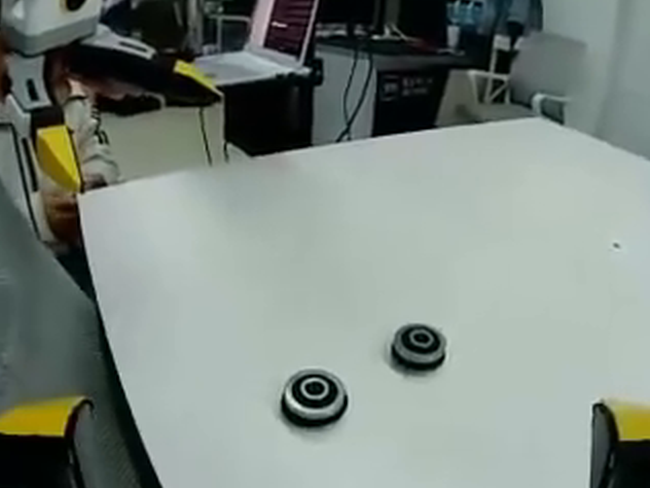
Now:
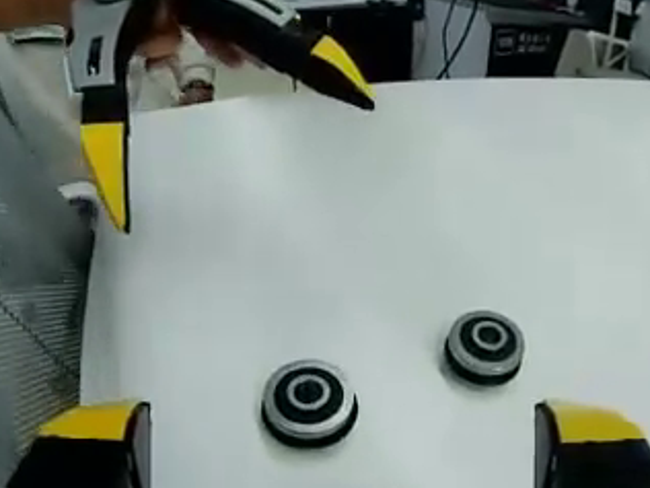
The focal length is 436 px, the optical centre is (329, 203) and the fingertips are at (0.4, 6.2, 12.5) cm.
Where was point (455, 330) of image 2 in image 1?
[397, 337]
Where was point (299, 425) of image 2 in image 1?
[311, 410]
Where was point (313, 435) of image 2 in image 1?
[320, 416]
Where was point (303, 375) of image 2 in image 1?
[309, 378]
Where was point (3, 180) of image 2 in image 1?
[22, 259]
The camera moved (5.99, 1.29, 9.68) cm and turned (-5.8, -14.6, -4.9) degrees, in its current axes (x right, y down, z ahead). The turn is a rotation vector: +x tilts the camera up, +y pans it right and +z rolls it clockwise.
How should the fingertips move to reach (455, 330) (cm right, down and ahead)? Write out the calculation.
Match in image 1: (397, 337)
Lens distortion: too large to triangulate
Estimated depth: about 21.5 cm
Right of the camera: about 6.6 cm
Down from the camera: about 6.7 cm
From the fingertips = (right, down, depth) - fingertips = (6.6, 6.7, 21.5) - (0.4, 6.2, 12.5) = (6.2, 0.5, 9.0) cm
Between the fingers? no
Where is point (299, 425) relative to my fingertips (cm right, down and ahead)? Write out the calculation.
Match in image 1: (311, 410)
Lens distortion: large, but it mostly cancels out here
With the camera's turn undone = (311, 410) rotated by (5.8, 14.6, 4.9) degrees = (406, 364)
Parallax in x = 406 - 299 = 107 px
Pixels from centre = 406 - 329 = 77 px
Depth = (focal length * move right - pixels from centre * move ahead) / parallax = (436 * 5.99 - 77 * 9.68) / 107 = (2611.64 - 745.36) / 107 = 1866.28 / 107 = 17.4 cm
Right of the camera: about -1.3 cm
Down from the camera: about 9.8 cm
From the fingertips = (right, down, depth) - fingertips = (-1.3, 9.8, 17.4) - (0.4, 6.2, 12.5) = (-1.7, 3.6, 4.9) cm
Between the fingers? no
